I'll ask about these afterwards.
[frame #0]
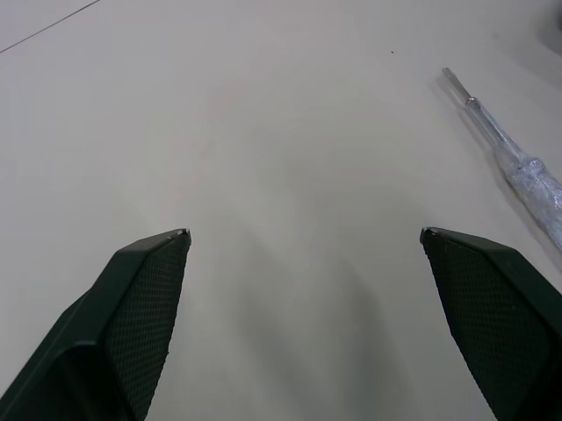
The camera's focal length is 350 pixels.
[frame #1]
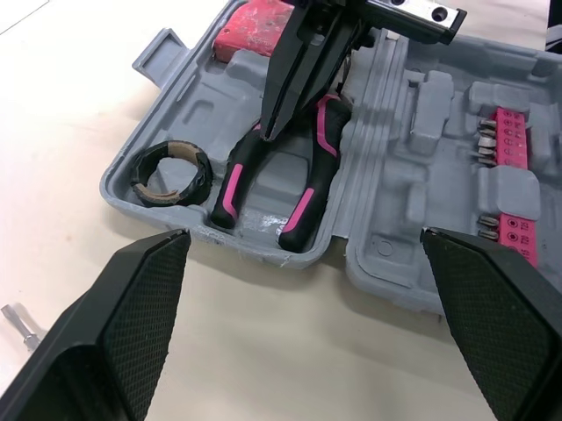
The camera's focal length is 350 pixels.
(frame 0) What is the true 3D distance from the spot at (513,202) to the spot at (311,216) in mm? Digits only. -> 80
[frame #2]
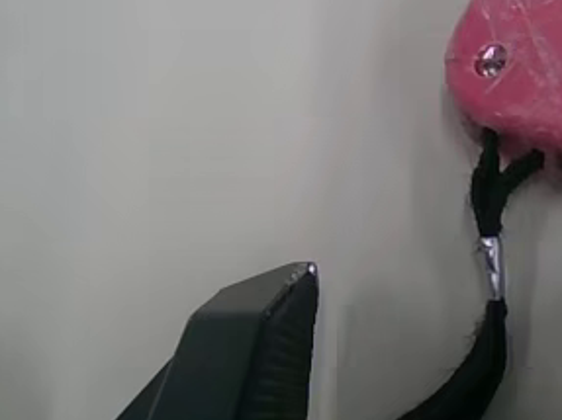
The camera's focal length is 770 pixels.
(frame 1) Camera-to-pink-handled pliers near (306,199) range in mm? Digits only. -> 174
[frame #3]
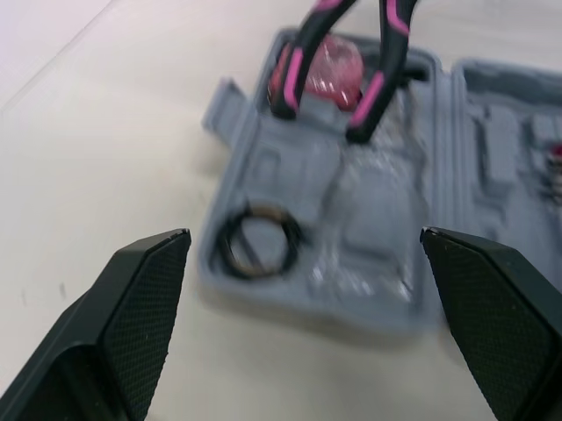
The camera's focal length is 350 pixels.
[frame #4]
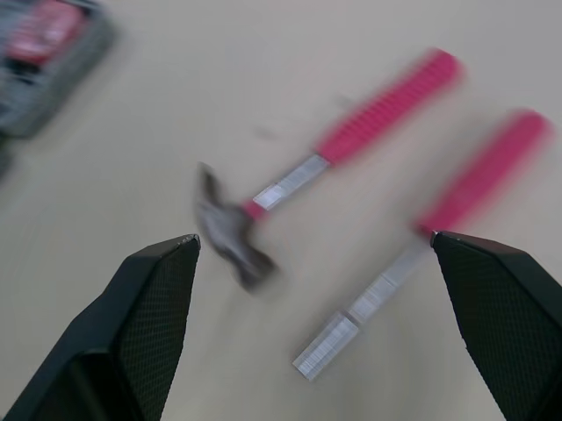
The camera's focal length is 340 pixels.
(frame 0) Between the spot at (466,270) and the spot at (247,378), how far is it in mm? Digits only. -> 76
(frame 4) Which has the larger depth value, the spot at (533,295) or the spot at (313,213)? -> spot at (313,213)
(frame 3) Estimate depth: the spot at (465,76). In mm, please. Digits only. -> 254
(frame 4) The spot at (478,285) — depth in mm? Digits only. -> 79
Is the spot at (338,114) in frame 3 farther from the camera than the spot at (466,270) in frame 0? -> Yes
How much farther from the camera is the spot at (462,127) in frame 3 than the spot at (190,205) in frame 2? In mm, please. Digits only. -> 121
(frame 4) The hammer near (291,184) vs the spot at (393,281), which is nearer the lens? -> spot at (393,281)
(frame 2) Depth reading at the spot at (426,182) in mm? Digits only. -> 112
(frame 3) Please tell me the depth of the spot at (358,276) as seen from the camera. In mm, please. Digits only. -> 198
